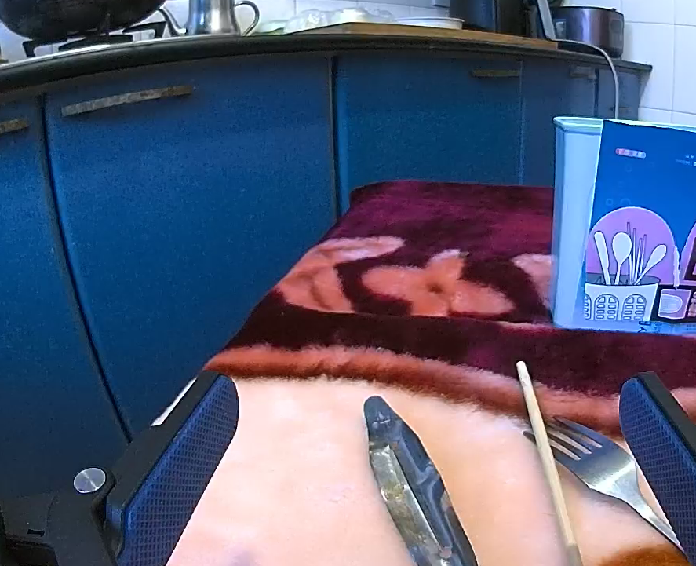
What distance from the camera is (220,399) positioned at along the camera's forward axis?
10.7 centimetres

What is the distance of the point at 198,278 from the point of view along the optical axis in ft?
1.92

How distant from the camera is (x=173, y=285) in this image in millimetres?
569

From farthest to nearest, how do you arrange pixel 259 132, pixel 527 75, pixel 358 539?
pixel 527 75, pixel 259 132, pixel 358 539

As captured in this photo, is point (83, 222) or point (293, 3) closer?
point (83, 222)

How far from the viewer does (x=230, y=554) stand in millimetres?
147

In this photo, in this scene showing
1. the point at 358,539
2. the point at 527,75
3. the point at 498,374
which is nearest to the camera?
the point at 358,539

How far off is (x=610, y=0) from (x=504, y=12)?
591mm

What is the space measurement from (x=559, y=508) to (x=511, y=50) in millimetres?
874

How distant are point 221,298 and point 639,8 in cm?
155.3

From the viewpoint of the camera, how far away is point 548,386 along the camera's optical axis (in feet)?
0.68

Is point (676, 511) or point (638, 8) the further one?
point (638, 8)

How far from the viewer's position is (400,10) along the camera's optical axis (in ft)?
4.07

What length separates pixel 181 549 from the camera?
0.486 feet

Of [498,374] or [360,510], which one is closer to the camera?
[360,510]

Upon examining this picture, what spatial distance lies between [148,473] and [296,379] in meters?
0.16

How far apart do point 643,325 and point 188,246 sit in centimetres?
49.2

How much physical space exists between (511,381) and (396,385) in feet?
0.18

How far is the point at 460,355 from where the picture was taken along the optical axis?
243 millimetres

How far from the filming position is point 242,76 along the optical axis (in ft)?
1.76

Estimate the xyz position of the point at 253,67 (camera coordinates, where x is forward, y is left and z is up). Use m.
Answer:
(0.542, 0.124, 0.257)

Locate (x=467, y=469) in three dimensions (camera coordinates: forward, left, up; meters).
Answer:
(0.174, -0.043, -0.073)

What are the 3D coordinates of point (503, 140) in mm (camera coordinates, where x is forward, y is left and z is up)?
(889, -302, 279)
